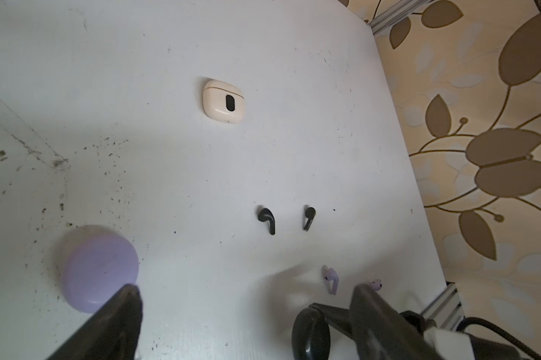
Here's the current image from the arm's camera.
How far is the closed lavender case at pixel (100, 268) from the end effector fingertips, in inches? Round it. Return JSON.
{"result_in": 5}
